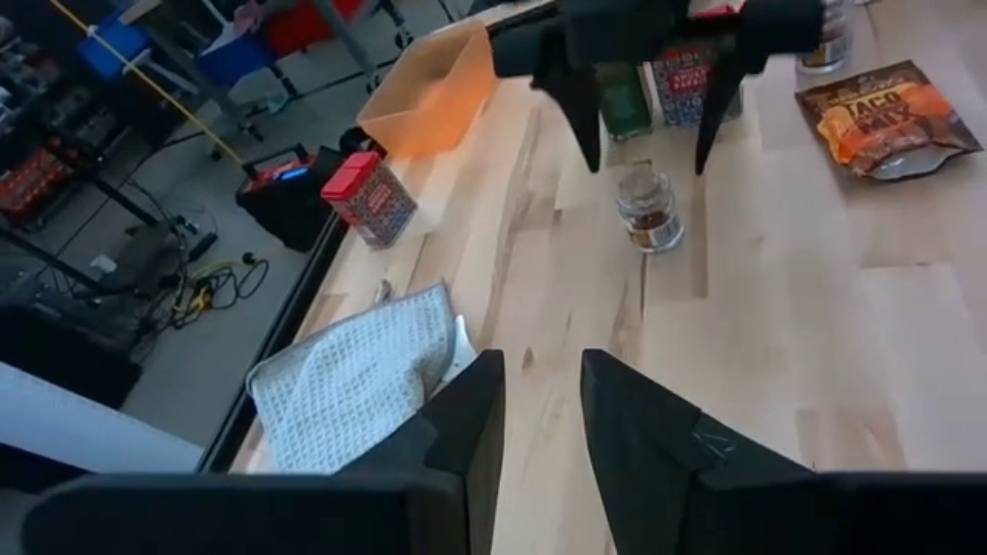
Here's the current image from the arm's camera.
Which way must you shift to be aligned with the green-capped jar at [625, 99]: left or right?
Options: right | left
right
Which way must you shift to be aligned with the red box at [687, 84]: left or right?
Options: right | left
right
Along the approach vector, what's the offset from the TCP to the red box at [687, 84]?
Options: 21.8 centimetres | 35.7 centimetres
35.7 centimetres
How far does the hand have to reach forward to get level with the green-capped jar at [625, 99]?
Options: 17.8 centimetres | 38.1 centimetres | 55.8 centimetres | 26.1 centimetres
38.1 centimetres
Work out whether, in its camera frame, the gripper shifts up or down to point straight at the green-capped jar at [625, 99].
Options: down | up
up
